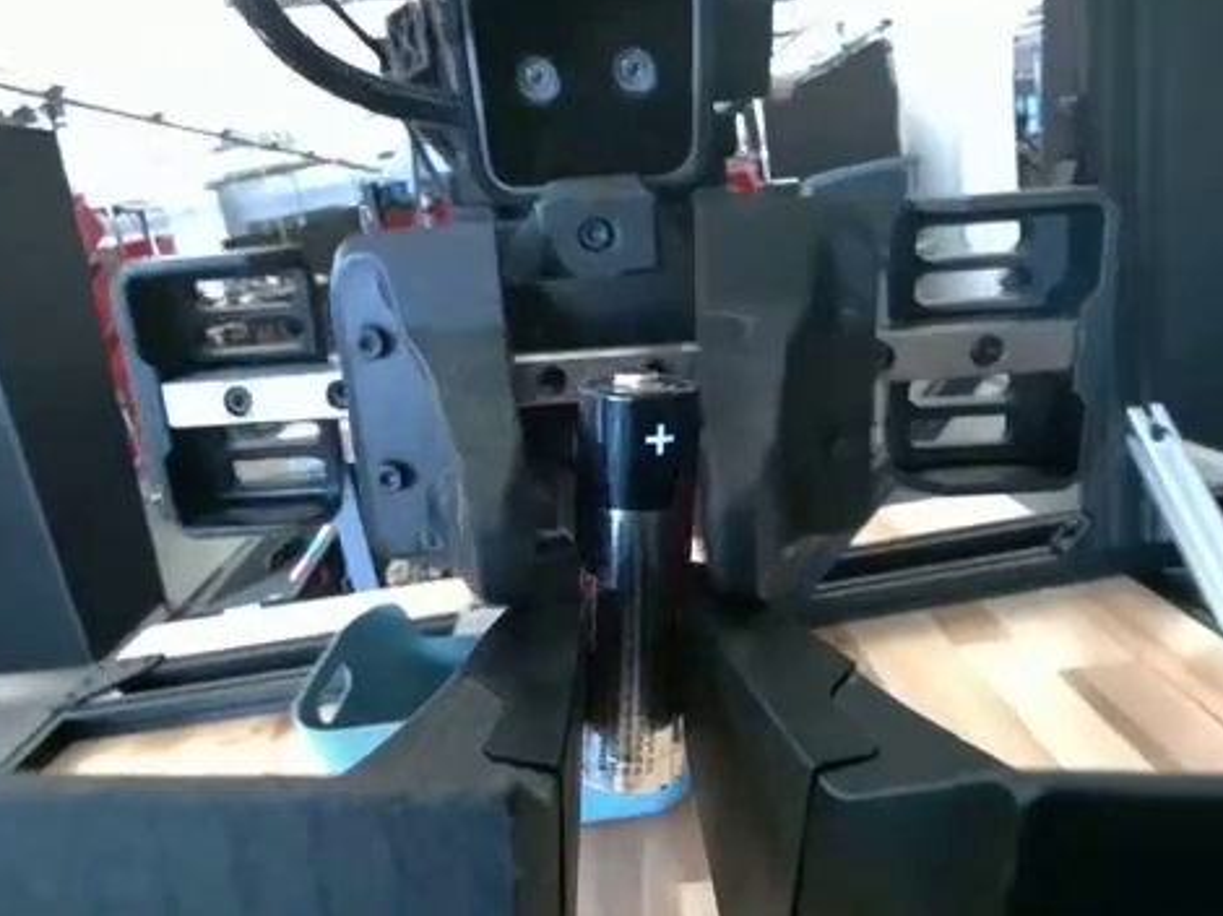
Q: From the camera's view, to reach the battery seen at (641, 415), which way must the blue bin seen at (381, 672) travel horizontally?
A: Right.
Q: In image coordinates, must the blue bin seen at (381, 672) move up or down to reach the battery seen at (641, 415)?
A: Up.
Q: is the battery seen at (641, 415) farther from the camera than the blue bin seen at (381, 672) or closer? one word please
A: Closer.
